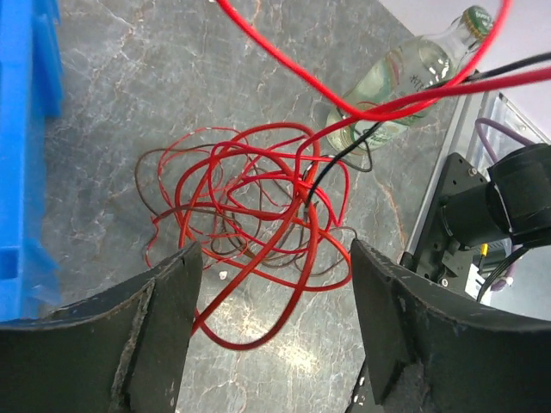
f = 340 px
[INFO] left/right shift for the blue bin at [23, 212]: 10.1 centimetres left.
